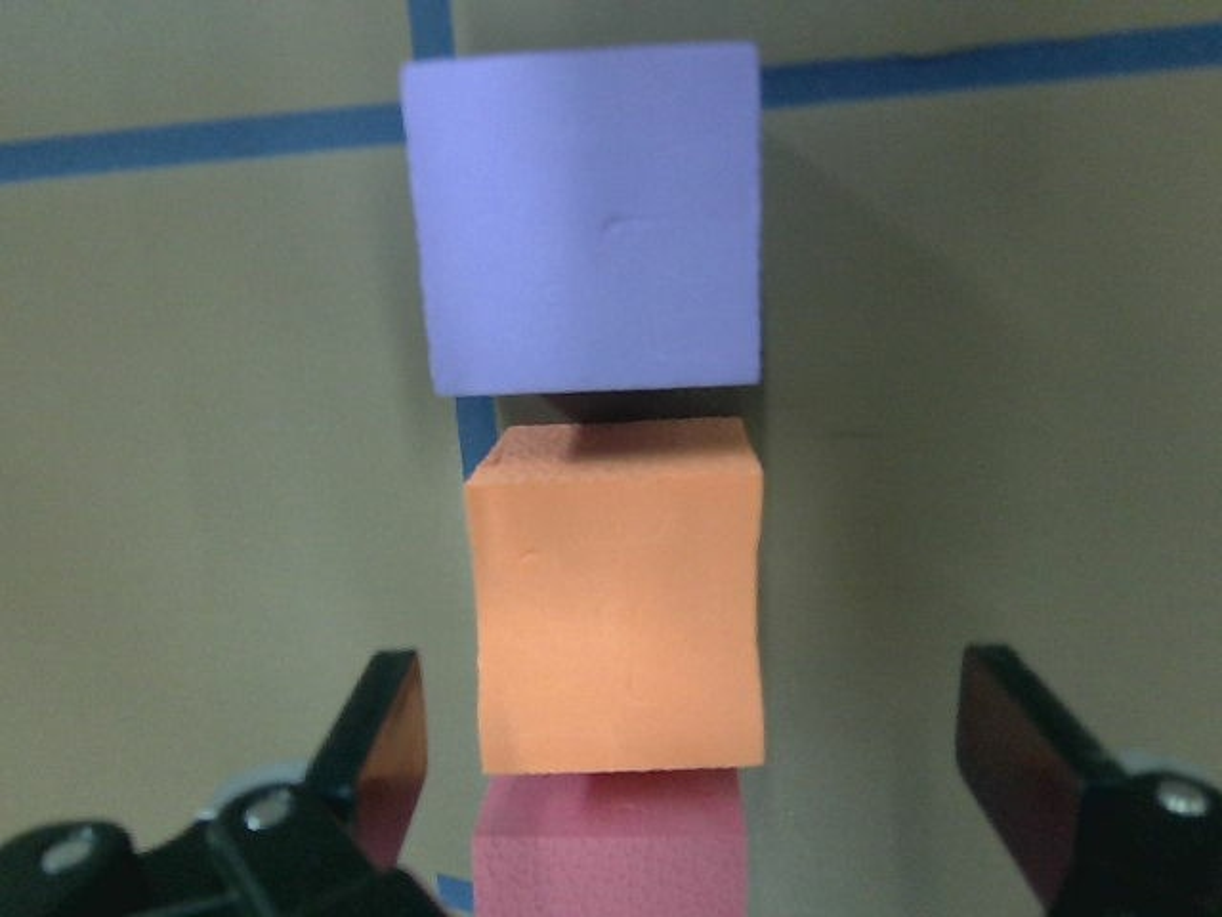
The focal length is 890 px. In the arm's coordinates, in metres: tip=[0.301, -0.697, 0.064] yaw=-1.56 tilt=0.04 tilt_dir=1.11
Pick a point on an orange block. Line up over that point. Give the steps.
Orange block: at (613, 530)
Spot straight below the gripper: (690, 634)
Offset right in the image ≈ -0.015 m
Offset up in the image ≈ 0.022 m
Image right, in the arm's axes = (cos(yaw), sin(yaw)) = (cos(-1.56), sin(-1.56)) = (0.011, -1.000)
Image up, in the arm's axes = (-sin(yaw), cos(yaw)) = (1.000, 0.011)
Move = offset right × image right + offset up × image up = -0.015 × (0.011, -1.000) + 0.022 × (1.000, 0.011) = (0.022, 0.015) m
Goal = tip + move = (0.301, -0.697) + (0.022, 0.015) = (0.323, -0.682) m
Distance to move = √(0.022² + 0.015²) = 0.027 m
Already lined up (within 0.02 m)? 0.027 ≥ 0.02, so no
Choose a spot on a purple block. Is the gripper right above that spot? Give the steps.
Purple block: at (587, 180)
Spot straight below the gripper: (690, 634)
Offset right in the image ≈ -0.017 m
Offset up in the image ≈ 0.086 m
Image right, in the arm's axes = (cos(yaw), sin(yaw)) = (cos(-1.56), sin(-1.56)) = (0.011, -1.000)
Image up, in the arm's axes = (-sin(yaw), cos(yaw)) = (1.000, 0.011)
Move = offset right × image right + offset up × image up = -0.017 × (0.011, -1.000) + 0.086 × (1.000, 0.011) = (0.086, 0.018) m
Goal = tip + move = (0.301, -0.697) + (0.086, 0.018) = (0.387, -0.679) m
Distance to move = √(0.086² + 0.018²) = 0.088 m
Lined up (within 0.02 m)? 0.088 ≥ 0.02, so no
